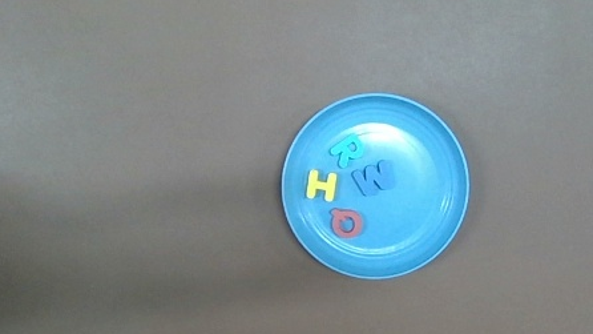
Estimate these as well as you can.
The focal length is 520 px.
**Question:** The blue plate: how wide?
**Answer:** about 7.7 inches

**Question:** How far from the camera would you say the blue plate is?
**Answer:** about 21.8 inches

